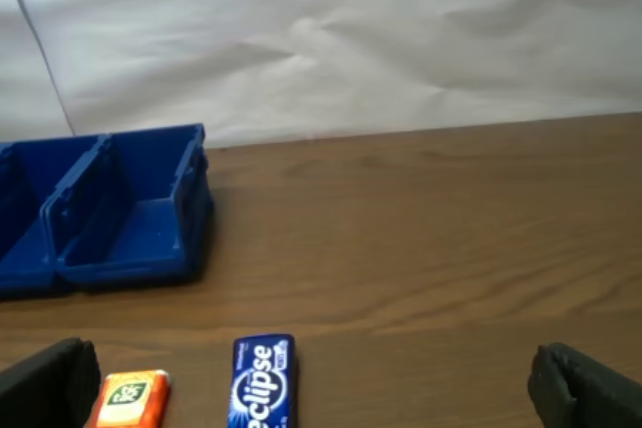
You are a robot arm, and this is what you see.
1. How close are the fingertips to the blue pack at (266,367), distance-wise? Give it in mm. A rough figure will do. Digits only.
191
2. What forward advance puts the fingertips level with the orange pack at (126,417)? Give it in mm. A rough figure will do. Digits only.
96
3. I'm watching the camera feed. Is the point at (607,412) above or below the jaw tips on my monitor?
below
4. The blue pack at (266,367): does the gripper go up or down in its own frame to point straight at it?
down
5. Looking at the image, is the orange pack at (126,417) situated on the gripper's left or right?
left
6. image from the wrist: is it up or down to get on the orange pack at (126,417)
down
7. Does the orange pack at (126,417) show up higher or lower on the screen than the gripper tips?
lower
